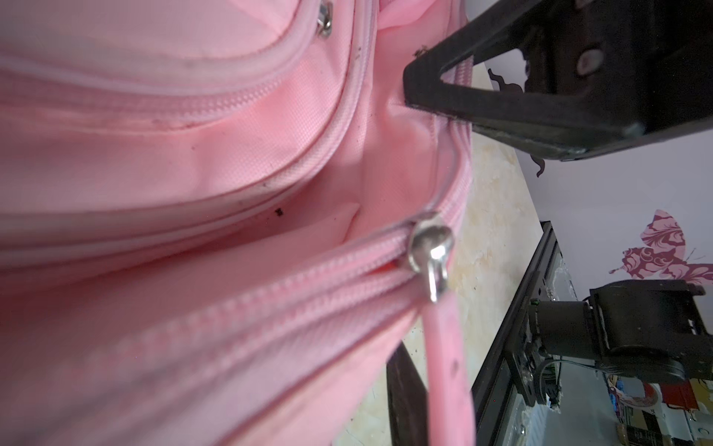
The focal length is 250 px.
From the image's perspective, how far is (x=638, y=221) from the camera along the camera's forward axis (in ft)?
1.55

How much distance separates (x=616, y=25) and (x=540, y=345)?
0.35 meters

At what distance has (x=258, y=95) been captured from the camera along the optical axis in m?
0.08

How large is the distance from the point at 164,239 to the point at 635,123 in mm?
147

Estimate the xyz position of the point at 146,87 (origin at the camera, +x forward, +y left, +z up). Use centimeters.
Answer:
(5.5, 4.7, 2.6)

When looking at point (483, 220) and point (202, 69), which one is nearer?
point (202, 69)

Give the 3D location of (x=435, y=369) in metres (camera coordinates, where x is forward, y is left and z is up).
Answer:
(0.065, -0.020, -0.038)

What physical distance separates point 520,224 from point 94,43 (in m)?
0.53

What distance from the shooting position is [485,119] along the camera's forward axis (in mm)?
97

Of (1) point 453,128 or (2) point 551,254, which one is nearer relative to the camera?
(1) point 453,128

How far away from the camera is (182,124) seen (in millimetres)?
66

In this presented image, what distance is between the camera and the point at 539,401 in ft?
0.96

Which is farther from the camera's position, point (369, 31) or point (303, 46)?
point (369, 31)

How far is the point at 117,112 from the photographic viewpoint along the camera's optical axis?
0.05 meters

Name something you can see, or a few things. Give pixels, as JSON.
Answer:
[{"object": "metal slider", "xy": [430, 241]}]

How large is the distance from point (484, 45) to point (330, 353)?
0.12 m

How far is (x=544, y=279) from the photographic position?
426 millimetres

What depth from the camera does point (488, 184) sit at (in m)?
0.39
